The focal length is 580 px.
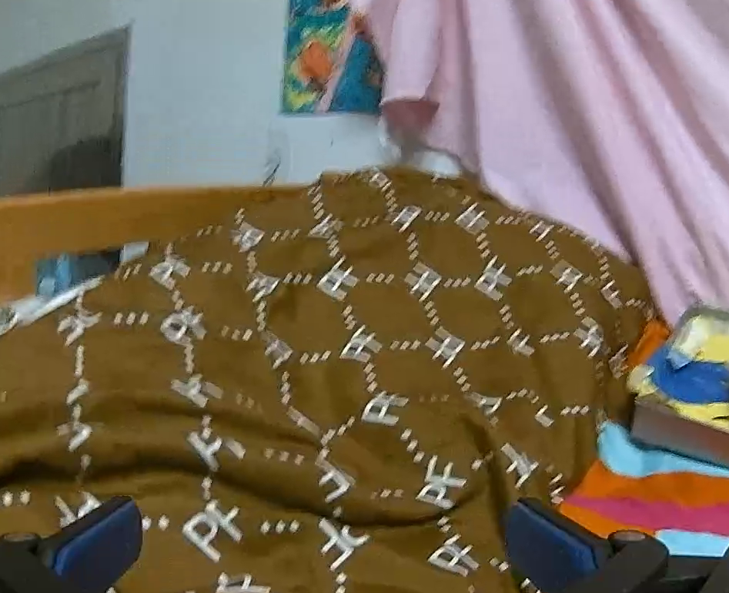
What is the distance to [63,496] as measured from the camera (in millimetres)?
246

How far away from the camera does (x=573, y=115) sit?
24.47 inches

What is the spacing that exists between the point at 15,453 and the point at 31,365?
0.270ft

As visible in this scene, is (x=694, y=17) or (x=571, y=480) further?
(x=694, y=17)

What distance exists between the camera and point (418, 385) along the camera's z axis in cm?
41.9

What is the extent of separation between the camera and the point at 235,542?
0.915 ft

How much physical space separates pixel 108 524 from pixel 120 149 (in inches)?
49.59

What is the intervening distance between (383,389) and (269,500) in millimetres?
133

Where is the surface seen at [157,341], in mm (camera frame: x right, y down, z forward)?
(-137, 28, 362)

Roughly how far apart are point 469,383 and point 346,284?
5.27 inches

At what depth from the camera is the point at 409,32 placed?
28.03 inches

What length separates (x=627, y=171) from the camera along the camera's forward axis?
596 mm

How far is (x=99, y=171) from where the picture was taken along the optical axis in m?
1.25

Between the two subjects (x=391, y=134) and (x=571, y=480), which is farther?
(x=391, y=134)

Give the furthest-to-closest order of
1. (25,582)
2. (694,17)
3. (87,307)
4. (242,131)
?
(242,131) → (694,17) → (87,307) → (25,582)

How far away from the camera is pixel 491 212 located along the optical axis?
1.886ft

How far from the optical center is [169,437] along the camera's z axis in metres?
0.29

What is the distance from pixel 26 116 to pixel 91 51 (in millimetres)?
392

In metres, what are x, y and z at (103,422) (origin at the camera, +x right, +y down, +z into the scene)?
(-0.143, 0.067, 0.285)

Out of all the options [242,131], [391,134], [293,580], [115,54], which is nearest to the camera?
[293,580]

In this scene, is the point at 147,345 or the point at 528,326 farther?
the point at 528,326

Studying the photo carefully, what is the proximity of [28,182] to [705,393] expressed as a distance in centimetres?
170.1

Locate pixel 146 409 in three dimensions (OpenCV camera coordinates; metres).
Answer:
(-0.125, 0.063, 0.309)
